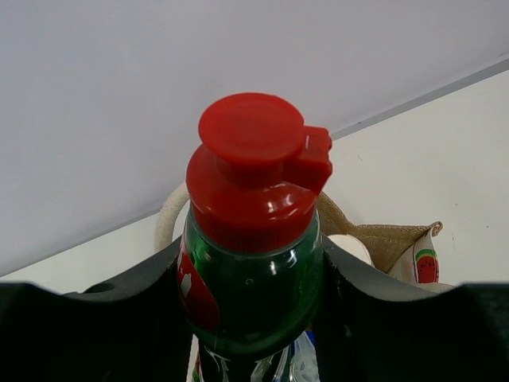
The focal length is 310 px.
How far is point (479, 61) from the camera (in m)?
0.52
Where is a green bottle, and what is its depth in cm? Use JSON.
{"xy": [250, 272], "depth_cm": 8.5}
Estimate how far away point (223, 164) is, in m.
0.08
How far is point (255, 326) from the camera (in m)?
0.09
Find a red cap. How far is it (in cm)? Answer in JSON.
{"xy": [260, 169], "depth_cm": 7.4}
